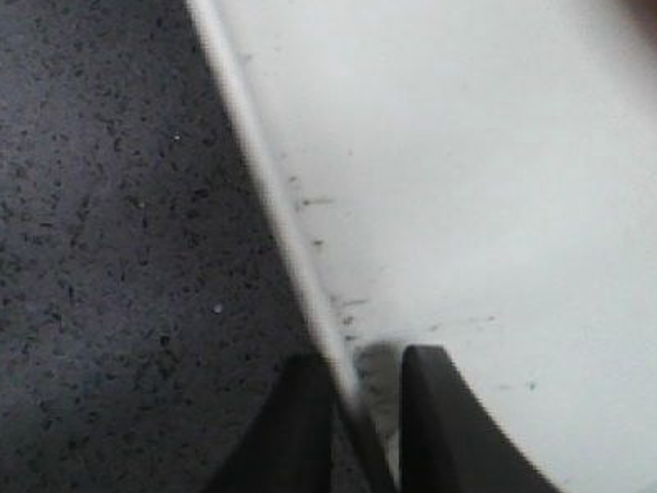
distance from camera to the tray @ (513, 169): 0.137m
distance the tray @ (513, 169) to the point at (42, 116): 0.133m
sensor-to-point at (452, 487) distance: 0.081m
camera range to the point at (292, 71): 0.129m
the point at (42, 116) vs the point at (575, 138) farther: the point at (42, 116)
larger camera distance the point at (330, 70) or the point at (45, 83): the point at (45, 83)
